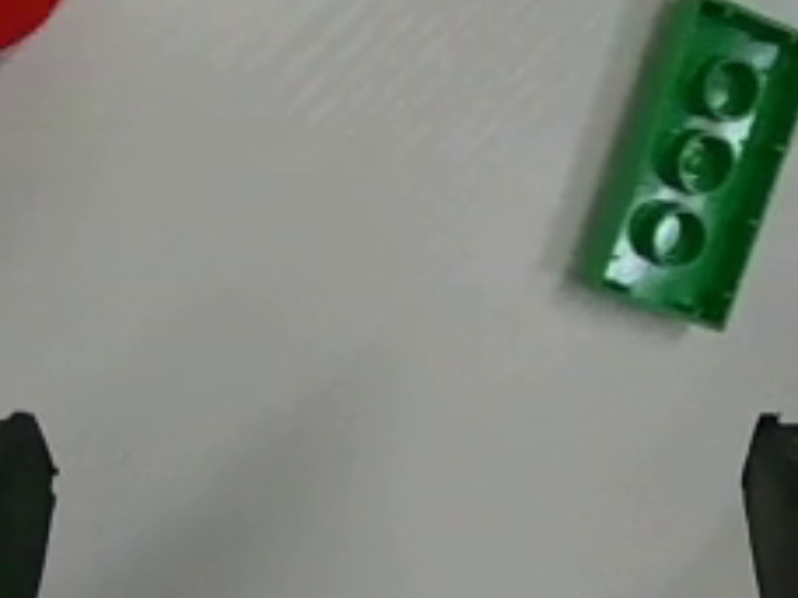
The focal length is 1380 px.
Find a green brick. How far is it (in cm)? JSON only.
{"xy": [726, 75], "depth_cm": 28.3}
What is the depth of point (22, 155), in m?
0.25
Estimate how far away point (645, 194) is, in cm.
28.1
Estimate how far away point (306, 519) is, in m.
0.28
